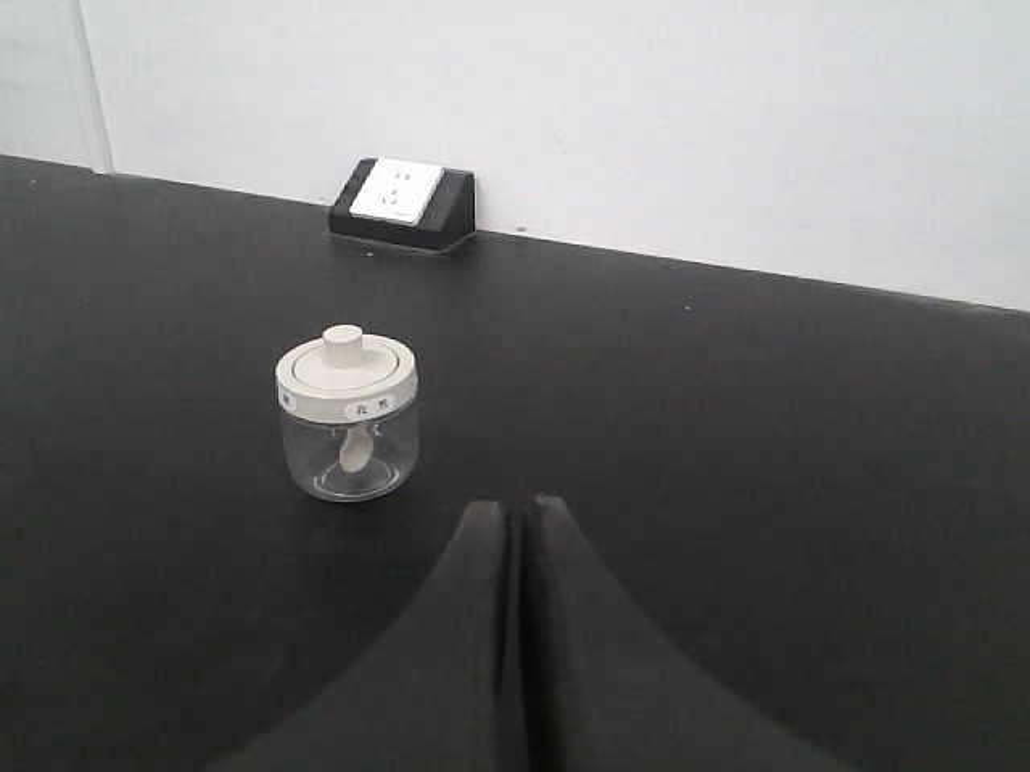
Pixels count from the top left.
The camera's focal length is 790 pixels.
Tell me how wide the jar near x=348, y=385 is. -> 7.7 centimeters
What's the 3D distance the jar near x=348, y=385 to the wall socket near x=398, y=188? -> 50.0 centimeters
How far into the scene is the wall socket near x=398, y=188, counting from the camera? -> 89.2 centimeters
